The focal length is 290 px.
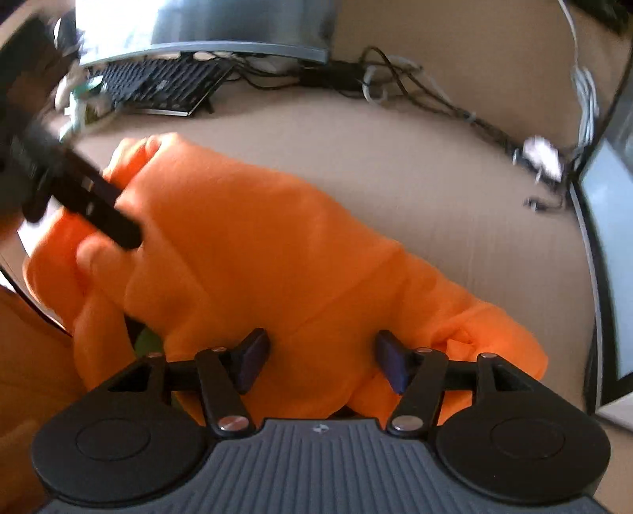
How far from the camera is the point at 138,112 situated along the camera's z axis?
0.339m

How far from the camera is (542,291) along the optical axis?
0.220m

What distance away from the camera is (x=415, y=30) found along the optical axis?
339 mm

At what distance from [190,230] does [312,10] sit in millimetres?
276

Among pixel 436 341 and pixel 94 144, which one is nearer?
pixel 436 341

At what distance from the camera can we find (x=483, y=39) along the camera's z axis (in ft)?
0.983

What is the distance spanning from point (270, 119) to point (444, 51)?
0.970 feet

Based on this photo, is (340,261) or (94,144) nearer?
(340,261)

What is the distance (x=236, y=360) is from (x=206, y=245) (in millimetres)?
77

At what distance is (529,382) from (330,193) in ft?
0.743

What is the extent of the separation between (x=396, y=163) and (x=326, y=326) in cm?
23.6

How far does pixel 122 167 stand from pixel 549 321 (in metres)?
0.386

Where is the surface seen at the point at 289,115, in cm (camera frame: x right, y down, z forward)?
(-4.2, -19.4, 34.9)

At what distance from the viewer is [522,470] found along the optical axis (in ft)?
0.116

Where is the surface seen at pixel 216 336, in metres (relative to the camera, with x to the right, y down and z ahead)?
(-0.047, 0.031, 0.126)

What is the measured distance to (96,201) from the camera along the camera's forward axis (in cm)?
10.5

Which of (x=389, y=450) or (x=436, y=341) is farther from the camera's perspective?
(x=436, y=341)

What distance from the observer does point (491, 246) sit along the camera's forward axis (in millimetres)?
249

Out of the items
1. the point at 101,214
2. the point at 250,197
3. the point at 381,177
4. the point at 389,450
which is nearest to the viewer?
the point at 389,450

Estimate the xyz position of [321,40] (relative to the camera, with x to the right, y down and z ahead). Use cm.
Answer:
(0.0, -24.5, 25.7)

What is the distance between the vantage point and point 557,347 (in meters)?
0.185

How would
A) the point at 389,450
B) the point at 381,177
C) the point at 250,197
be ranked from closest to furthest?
the point at 389,450, the point at 250,197, the point at 381,177

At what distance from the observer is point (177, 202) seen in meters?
0.160
